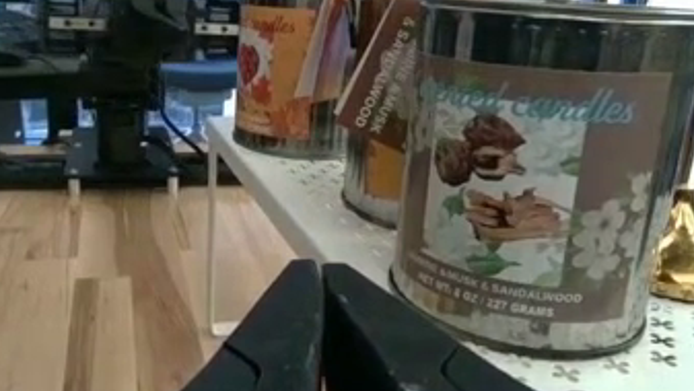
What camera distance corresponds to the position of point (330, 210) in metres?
0.277

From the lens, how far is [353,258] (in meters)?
0.233

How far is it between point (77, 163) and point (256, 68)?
0.450 metres

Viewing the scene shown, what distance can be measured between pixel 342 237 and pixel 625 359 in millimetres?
103

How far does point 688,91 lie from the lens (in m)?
0.174

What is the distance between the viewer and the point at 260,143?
35.2 cm

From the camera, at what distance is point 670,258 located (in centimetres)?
23.6

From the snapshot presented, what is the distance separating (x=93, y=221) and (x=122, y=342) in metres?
0.225

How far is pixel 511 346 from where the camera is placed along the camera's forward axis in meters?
0.183

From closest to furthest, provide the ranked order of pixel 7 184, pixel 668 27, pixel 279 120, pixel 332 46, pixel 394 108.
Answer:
pixel 668 27
pixel 394 108
pixel 332 46
pixel 279 120
pixel 7 184

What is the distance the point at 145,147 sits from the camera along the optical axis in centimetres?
74.9

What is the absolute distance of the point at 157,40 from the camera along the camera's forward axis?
524 millimetres

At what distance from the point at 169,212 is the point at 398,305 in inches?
23.95

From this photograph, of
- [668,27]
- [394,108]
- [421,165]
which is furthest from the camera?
[394,108]

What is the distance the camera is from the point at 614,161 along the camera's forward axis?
0.167 m

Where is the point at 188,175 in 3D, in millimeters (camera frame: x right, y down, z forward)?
(-183, -23, 751)

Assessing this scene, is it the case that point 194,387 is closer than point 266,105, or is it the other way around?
point 194,387

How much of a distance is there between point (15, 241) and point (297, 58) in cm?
37.6

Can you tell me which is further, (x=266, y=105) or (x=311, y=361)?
(x=266, y=105)

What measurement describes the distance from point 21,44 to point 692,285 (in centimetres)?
115.9

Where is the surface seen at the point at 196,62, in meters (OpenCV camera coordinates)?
(-0.147, -0.129, 0.630)

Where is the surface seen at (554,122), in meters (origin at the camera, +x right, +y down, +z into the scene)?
(0.048, -0.018, 0.164)

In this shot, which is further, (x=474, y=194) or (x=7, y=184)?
(x=7, y=184)
